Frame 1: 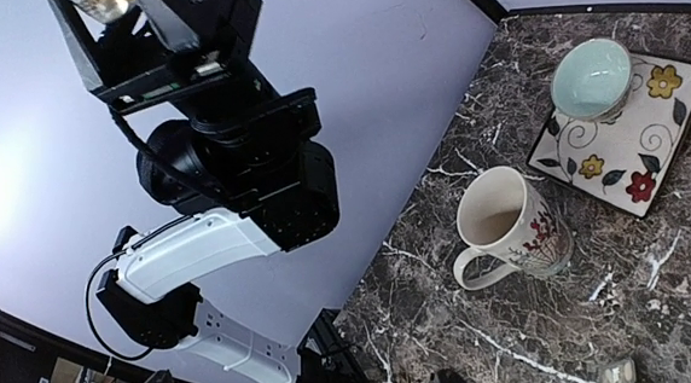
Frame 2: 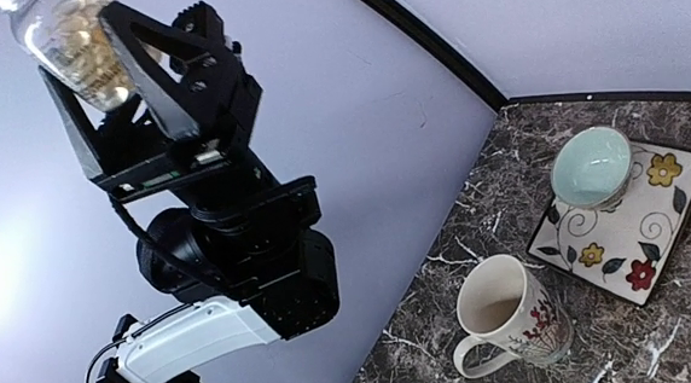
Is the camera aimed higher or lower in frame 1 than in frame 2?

lower

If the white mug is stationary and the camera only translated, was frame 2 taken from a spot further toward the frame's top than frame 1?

yes

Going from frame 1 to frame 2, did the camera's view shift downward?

no

